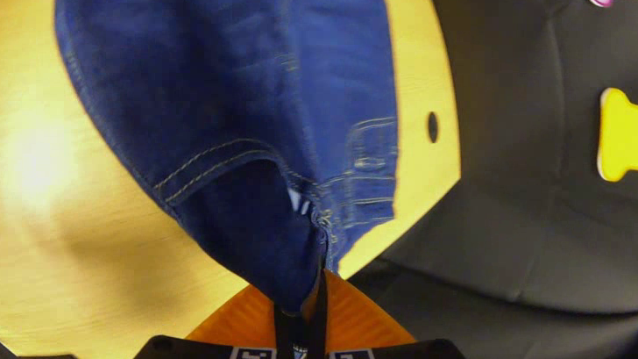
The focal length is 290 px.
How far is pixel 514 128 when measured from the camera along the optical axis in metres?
0.413

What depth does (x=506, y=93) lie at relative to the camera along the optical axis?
1.305 feet

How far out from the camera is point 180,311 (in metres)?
0.186

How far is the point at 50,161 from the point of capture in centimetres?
11.1

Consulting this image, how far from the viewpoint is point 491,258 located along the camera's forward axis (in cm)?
50.8

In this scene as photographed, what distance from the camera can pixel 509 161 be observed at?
44.3cm

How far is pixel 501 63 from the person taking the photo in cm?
37.6
